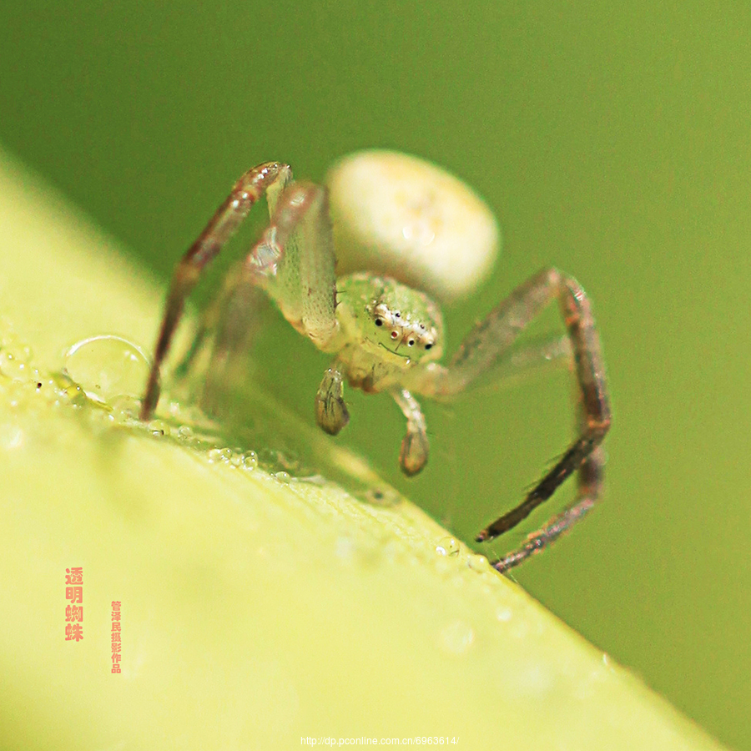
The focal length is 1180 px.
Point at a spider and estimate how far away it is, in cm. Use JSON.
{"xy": [391, 308], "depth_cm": 2.8}
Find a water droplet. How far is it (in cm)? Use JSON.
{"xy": [107, 367], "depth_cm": 2.2}
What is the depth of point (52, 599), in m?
0.016
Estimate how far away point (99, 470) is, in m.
0.017
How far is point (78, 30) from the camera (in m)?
0.037
